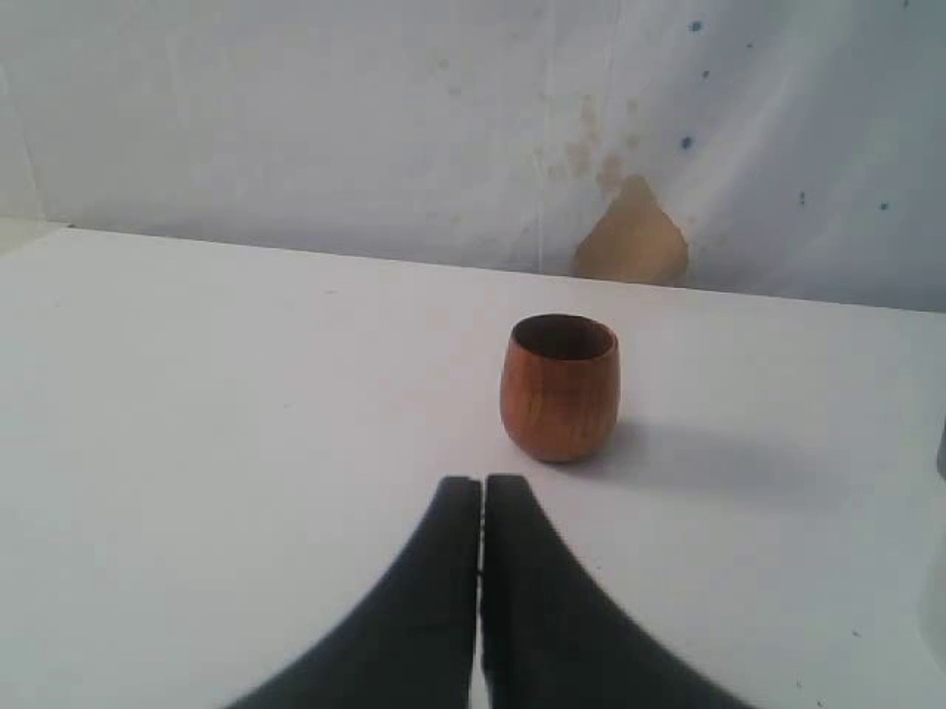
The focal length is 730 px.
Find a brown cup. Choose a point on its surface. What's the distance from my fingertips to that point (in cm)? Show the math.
Where the fingertips would meet: pixel (480, 515), depth ~ 12.0 cm
Brown cup: pixel (559, 392), depth ~ 42.4 cm
Ahead = object depth - fingertip depth = 42.4 - 12.0 = 30.4 cm
Right of the fingertips ~ 5.0 cm
Down from the fingertips ~ 0.9 cm
Distance = sqrt(ahead**2 + right**2 + down**2) = sqrt(30.4**2 + 5.0**2 + 0.9**2) = 30.8 cm
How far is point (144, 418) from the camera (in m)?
0.490
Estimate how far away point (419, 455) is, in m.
0.465
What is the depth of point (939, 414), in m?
0.536
